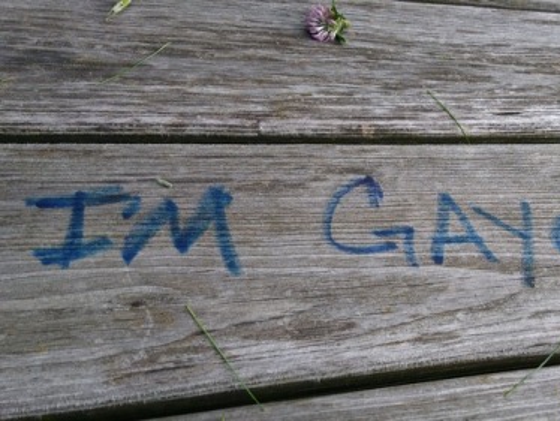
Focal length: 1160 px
**Question:** how far apart the green grass blade @ x=222, y=354 and the point at x=357, y=216
Use millimetres. A rough figure will do.
**Answer:** 118 millimetres.

**Question:** Please estimate how far the point at x=499, y=234 lies from the point at x=8, y=14. Use millimetres. A rough figure will do.
**Answer:** 324 millimetres.

**Question:** Who's closer to the camera, the green grass blade @ x=222, y=354 or the point at x=8, y=14?
**Answer:** The green grass blade @ x=222, y=354.

**Question:** distance camera the point at x=499, y=234
Use millimetres. A rough figure will do.
**Answer:** 671 millimetres.

**Question:** What's the camera depth reading for the point at x=69, y=238? Use millimetres. A rough figure will do.
**Answer:** 616 millimetres.

**Question:** In this picture, how far from the camera is the point at x=357, y=216? Use millimetres. A rough figure will do.
**Answer:** 661 millimetres.

